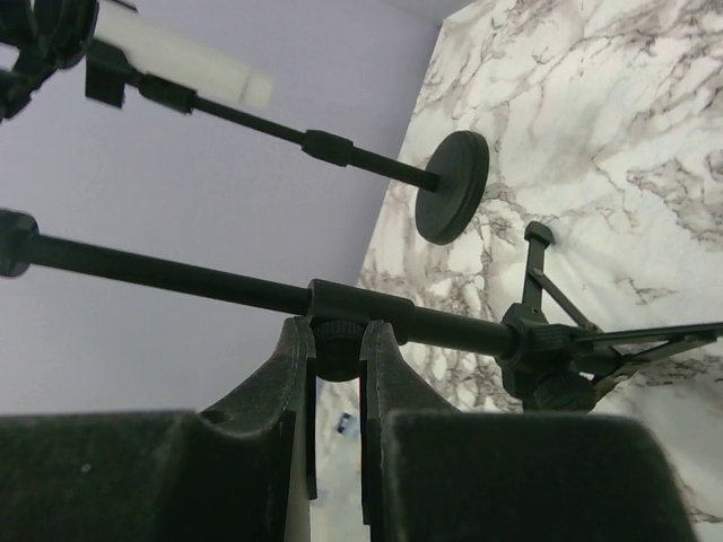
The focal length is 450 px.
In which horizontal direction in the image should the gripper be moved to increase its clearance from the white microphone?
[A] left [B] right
B
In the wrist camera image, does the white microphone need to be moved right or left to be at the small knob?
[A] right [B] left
A
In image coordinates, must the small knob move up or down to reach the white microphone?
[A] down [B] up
B
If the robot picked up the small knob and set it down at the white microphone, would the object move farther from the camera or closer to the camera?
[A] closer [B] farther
B
